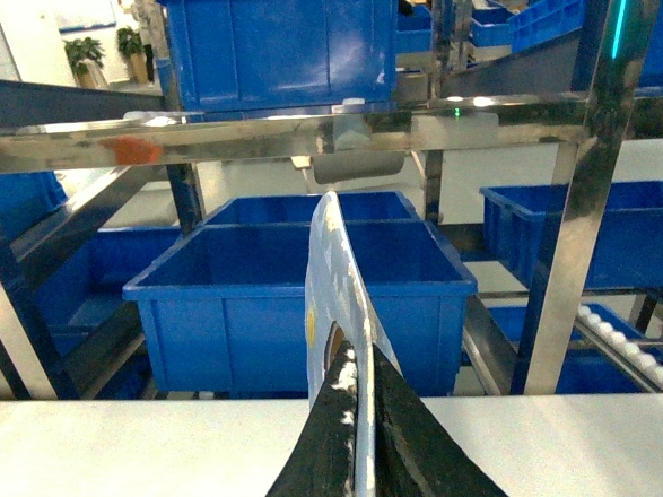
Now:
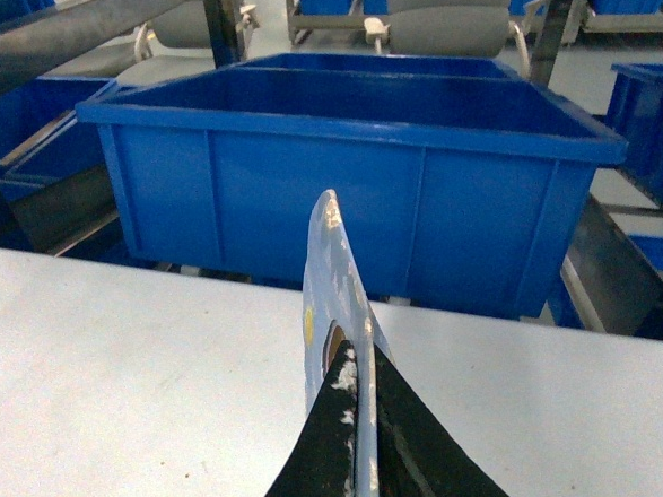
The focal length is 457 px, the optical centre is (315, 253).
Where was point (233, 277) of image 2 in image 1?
[241, 394]
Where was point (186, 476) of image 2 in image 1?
out of view
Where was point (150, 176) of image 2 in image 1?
[178, 331]
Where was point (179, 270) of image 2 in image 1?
[198, 396]
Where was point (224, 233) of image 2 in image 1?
[234, 364]
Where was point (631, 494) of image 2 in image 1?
[510, 487]
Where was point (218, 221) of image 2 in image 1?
[229, 356]
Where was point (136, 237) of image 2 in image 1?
[165, 376]
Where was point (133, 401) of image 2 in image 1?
[208, 492]
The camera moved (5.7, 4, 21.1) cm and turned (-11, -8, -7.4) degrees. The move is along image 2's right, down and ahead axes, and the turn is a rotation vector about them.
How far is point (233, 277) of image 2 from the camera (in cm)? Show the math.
Match in image 1: (241, 394)
Lens distortion: small
Without the rotation = (241, 394) rotated by (11, 8, 7.4) degrees = (296, 295)
Parallax in x = 296 - 233 = 63 px
Pixels from centre = 296 - 315 = -19 px
Depth = (focal length * move right - pixels from centre * move ahead) / parallax = (457 * 5.7 - (-19) * 21.1) / 63 = (2604.9 - (-400.9)) / 63 = 3005.8 / 63 = 47.7 cm
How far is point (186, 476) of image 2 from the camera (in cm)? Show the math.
Match in image 1: out of view, so can't triangulate
Estimated depth ~ 26.9 cm
